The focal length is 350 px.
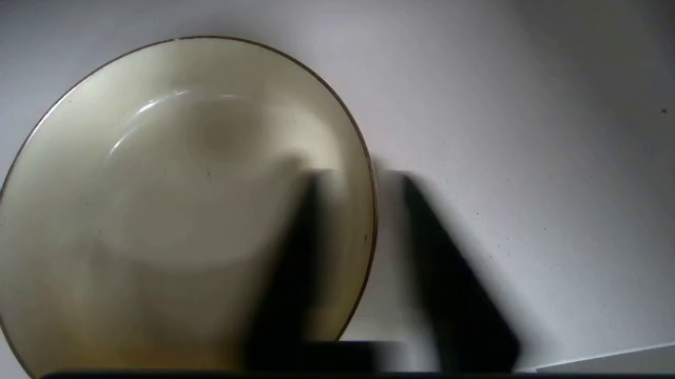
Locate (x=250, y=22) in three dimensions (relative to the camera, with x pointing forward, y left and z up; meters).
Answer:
(0.173, 0.043, 0.084)

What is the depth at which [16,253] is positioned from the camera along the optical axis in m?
0.13

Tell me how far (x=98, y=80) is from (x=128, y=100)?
0.01 meters

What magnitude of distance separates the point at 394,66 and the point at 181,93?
3.81 inches

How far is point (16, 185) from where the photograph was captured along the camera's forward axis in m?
0.14

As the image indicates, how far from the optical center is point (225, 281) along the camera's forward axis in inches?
5.48

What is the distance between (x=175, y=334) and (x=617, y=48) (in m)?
0.24

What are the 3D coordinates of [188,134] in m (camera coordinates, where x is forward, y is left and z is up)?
(0.152, 0.065, 0.024)

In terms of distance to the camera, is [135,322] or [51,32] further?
[51,32]

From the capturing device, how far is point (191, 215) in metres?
0.15

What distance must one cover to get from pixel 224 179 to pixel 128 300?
0.06 meters

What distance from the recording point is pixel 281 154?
0.15 metres

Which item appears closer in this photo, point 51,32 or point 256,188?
point 256,188

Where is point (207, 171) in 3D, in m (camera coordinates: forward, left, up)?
(0.149, 0.055, 0.007)

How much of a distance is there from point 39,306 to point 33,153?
0.202 feet

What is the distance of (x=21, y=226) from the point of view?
0.14 metres

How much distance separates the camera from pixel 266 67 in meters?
0.14

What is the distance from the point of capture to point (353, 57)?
159mm

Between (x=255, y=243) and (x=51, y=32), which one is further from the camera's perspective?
(x=51, y=32)

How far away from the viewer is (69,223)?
14.3 cm

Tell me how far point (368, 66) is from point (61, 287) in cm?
15.7
